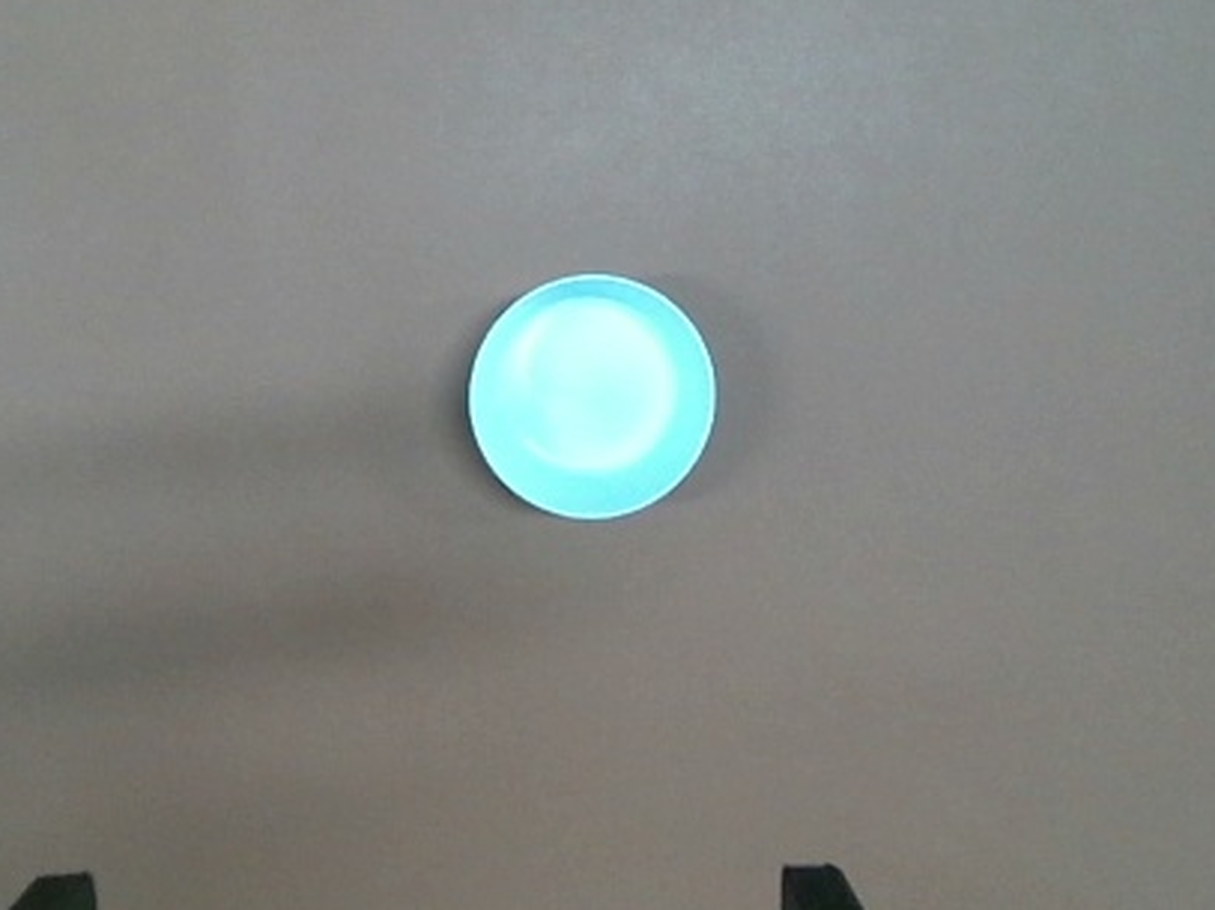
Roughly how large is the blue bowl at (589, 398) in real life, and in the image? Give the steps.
True size ≈ 12.6 cm
Edges: (467, 398), (717, 398)
Size in the image = 717 − 467 = 250 px
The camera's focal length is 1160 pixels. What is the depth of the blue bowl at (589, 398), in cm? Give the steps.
Distance from the camera = focal length × true size ÷ size in the image = 1160 × 12.6 ÷ 250 = 58.5 cm
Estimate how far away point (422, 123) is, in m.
0.580
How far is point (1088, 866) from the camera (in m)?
0.657
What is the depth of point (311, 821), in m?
0.659
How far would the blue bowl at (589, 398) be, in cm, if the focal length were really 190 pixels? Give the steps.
Distance from the camera = focal length × true size ÷ size in the image = 190 × 12.6 ÷ 250 = 9.6 cm
